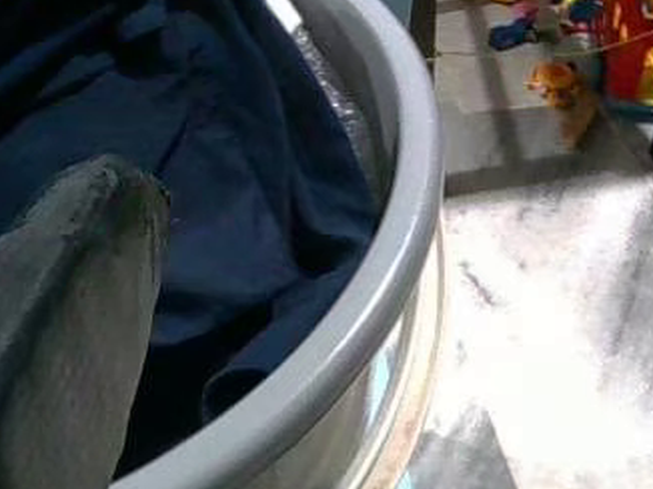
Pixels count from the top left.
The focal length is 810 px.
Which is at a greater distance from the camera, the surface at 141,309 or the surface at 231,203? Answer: The surface at 231,203.
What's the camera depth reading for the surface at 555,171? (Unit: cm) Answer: Approx. 108.2 centimetres.
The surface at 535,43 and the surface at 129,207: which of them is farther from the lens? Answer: The surface at 535,43.
